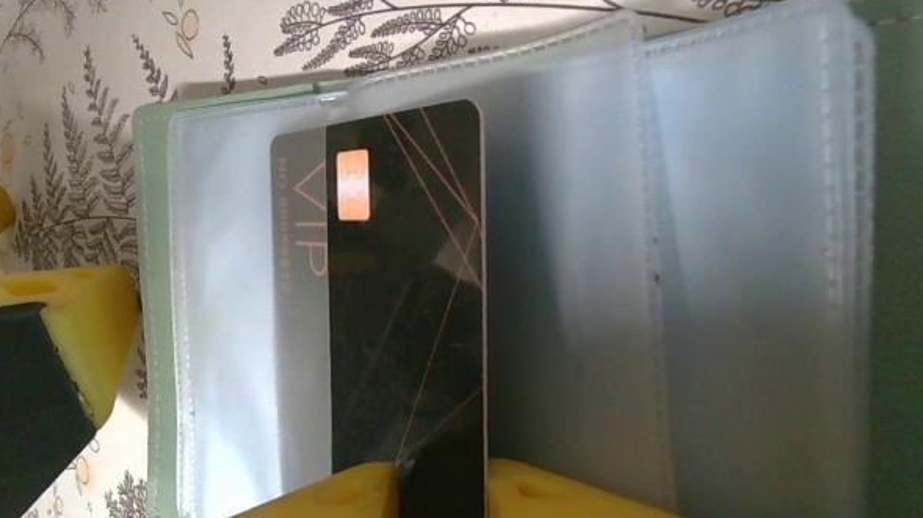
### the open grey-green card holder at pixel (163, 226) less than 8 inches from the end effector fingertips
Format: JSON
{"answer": true}

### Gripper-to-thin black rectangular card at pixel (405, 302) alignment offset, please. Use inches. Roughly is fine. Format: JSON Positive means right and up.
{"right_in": 0, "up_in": 1}

